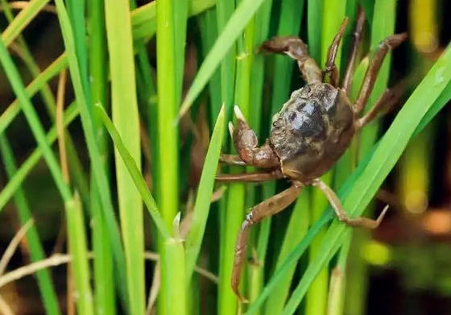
Input: Can you tell how far the grass blade seen at <203, 197> is from the camera? Give it in cm.
Output: 28.4
Input: What depth does the camera see the crab seen at <306, 131> at? Give it in cm.
Output: 31.4
Input: How far from the camera would you say the surface at <98, 209> is? Give it in cm.
Output: 30.3
Input: i need the depth for the surface at <299, 141>
Give it in cm.
Output: 31.4
Input: In this image, is the surface at <296, 118> over 40 centimeters away from the camera? Write 1 for yes and 0 for no.
Output: 0
Input: What distance is the surface at <169, 86> from the camera at? Give it in cm.
Output: 27.8
Input: The grass blade seen at <203, 197> to the crab seen at <306, 131>, how far? Give it in cm.
Output: 4.8
